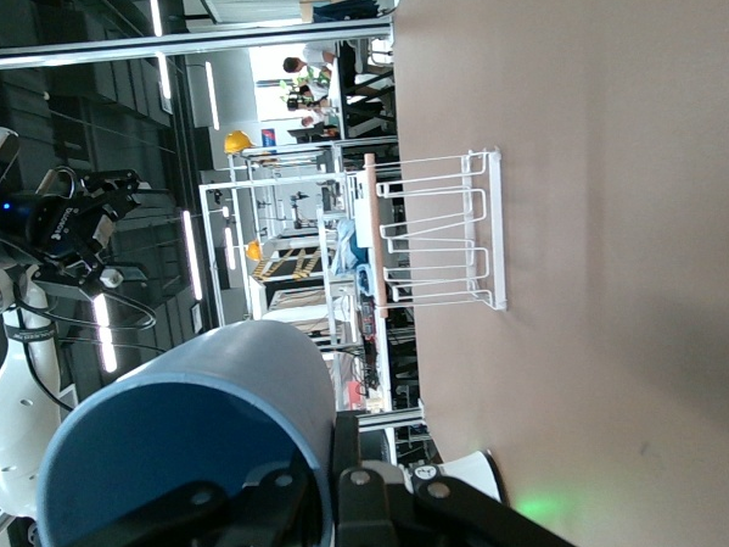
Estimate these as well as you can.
* **distance from camera to the point at <181, 378> (millimetres):** 124
* **Euclidean the point at <269, 503>–the point at <51, 465> (millimetres):** 68
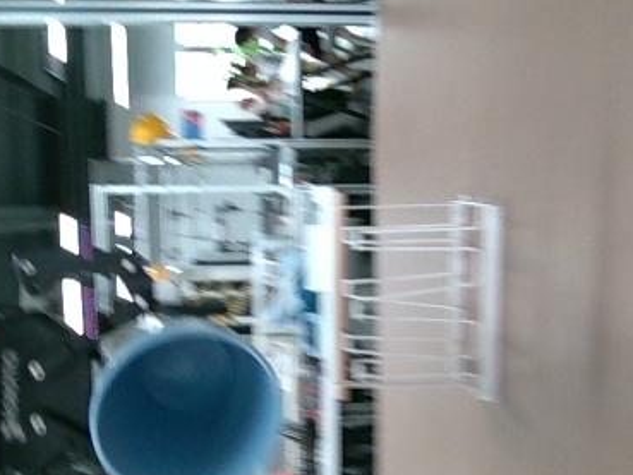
* **distance from camera to the point at <438, 126> (millimetres):** 1018
* **Euclidean the point at <369, 28>–the point at <412, 398> (millimetres):** 814
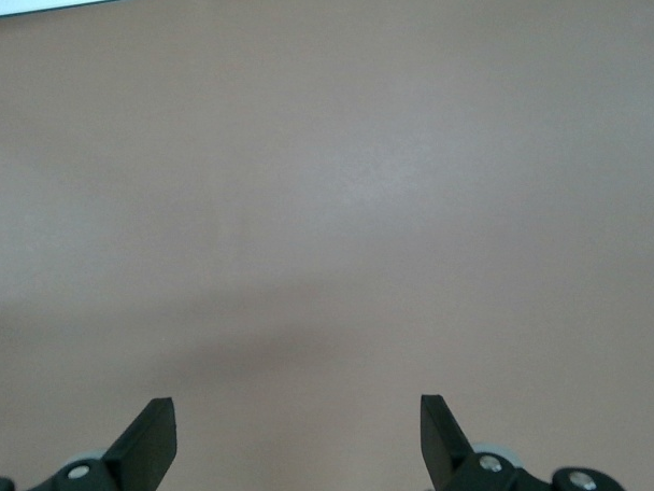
* **distance from camera to the point at <239, 297> (millimetres):** 643
* **Euclidean the point at <416, 325>–the point at <239, 297> (millimetres):** 277
